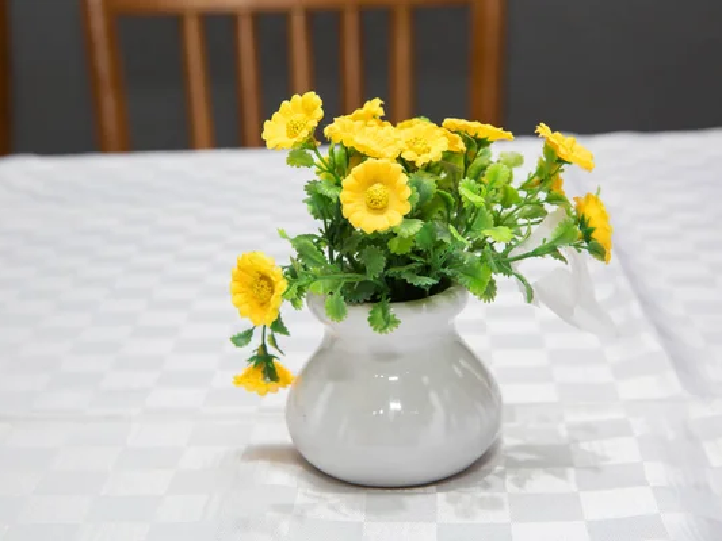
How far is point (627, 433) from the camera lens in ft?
2.12

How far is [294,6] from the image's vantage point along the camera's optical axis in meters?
1.41

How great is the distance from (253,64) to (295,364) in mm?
732

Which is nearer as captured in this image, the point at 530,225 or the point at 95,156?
the point at 530,225

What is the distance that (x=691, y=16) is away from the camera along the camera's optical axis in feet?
7.68

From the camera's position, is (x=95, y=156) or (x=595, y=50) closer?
(x=95, y=156)

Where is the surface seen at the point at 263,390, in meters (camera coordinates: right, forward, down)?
(-0.05, 0.58, 0.07)

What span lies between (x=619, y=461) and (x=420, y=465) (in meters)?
0.13

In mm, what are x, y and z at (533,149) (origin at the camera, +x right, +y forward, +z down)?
(208, 1246, -147)

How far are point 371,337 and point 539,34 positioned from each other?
1913 mm

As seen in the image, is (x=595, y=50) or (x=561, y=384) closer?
(x=561, y=384)

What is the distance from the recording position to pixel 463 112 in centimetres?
239

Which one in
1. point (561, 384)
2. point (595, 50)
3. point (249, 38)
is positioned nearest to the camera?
point (561, 384)

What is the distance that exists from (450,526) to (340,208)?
0.59ft

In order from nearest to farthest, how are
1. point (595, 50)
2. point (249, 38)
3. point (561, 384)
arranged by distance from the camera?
point (561, 384) → point (249, 38) → point (595, 50)

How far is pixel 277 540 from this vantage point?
0.55m

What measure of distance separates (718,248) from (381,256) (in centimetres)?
56

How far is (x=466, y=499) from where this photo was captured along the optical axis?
1.89 feet

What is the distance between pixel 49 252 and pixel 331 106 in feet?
4.66

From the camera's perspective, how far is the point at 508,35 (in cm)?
232

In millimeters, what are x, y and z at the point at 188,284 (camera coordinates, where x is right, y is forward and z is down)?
(-156, 937, 13)

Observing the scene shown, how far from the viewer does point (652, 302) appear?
2.79ft

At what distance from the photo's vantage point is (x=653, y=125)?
7.96 feet
